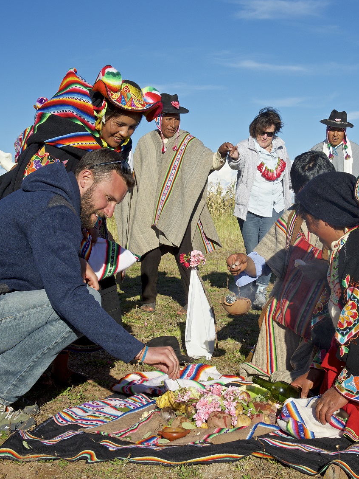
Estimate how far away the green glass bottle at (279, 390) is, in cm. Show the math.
Edges: (251, 379), (299, 397)
Physical size: about 30.8 cm
Size in the image = sqrt((299 - 251)^2 + (397 - 379)^2) = 51 px
Focal length: about 530 px
Depth = focal length * physical size / size in the image = 530 * 30.8 / 51 = 320.1 cm
